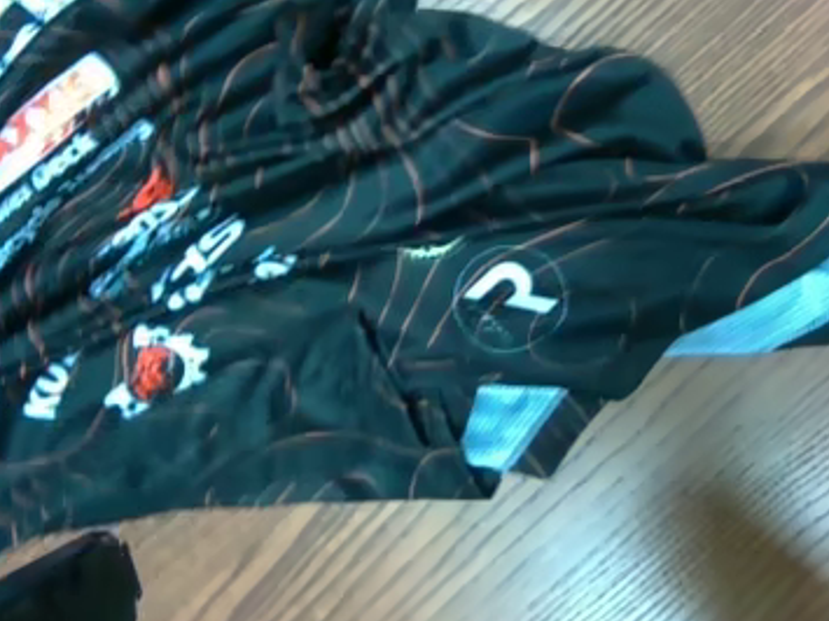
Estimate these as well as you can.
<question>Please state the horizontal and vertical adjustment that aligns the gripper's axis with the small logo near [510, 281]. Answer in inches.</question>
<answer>right: 0.3 inches, down: 2.0 inches</answer>
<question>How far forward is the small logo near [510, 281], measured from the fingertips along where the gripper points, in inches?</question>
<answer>8.3 inches</answer>
